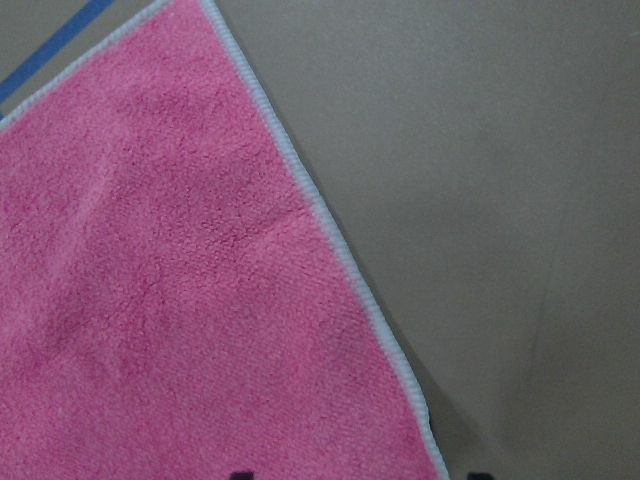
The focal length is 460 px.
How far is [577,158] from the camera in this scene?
16.3cm

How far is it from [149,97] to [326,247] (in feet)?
0.360

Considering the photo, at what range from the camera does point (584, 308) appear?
0.158 meters

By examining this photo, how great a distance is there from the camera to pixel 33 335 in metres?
0.218

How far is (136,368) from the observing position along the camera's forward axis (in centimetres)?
20.1

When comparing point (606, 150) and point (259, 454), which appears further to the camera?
point (259, 454)

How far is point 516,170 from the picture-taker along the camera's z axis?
0.168m

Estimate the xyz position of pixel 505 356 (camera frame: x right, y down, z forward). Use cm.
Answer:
(6.6, 4.2, 16.4)

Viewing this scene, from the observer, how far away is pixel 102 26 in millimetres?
224

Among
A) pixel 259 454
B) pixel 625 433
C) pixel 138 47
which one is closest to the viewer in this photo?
pixel 625 433

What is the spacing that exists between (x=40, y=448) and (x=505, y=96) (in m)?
0.252

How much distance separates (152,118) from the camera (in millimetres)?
212

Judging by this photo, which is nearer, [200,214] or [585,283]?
[585,283]

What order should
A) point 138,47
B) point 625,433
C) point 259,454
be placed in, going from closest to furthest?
point 625,433 → point 259,454 → point 138,47

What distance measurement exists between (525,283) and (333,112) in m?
0.099

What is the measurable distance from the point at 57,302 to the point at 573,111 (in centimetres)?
23.0

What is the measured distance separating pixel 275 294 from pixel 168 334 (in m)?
0.052

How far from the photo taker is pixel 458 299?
0.170m

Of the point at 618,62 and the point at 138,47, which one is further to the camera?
the point at 138,47

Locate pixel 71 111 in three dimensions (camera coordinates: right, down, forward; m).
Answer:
(-0.121, -0.062, 0.224)

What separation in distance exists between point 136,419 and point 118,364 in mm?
25

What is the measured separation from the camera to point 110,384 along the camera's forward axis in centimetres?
20.4

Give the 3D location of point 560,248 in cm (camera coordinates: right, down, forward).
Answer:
(8.5, 0.4, 16.2)
